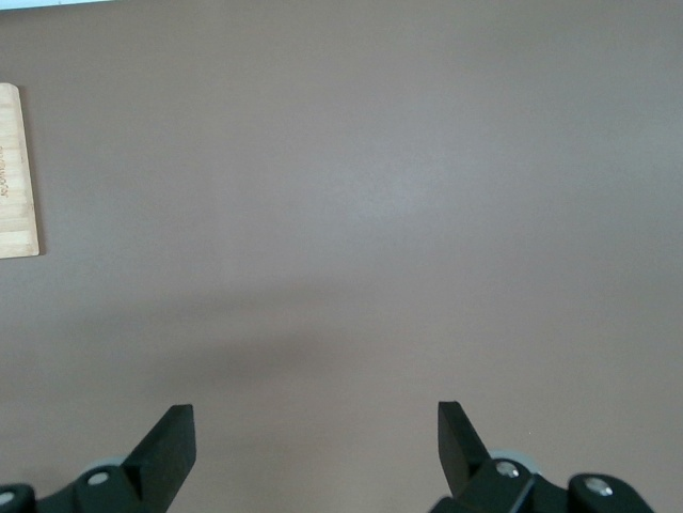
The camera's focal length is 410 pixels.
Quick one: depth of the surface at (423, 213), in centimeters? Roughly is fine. 60 centimeters.
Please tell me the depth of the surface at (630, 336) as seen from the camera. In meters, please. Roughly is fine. 0.62 meters.
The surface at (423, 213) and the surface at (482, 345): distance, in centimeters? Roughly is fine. 22 centimeters.
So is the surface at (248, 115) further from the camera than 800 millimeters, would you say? No.
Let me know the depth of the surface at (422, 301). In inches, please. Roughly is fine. 24 inches.
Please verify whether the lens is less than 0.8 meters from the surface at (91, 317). Yes.
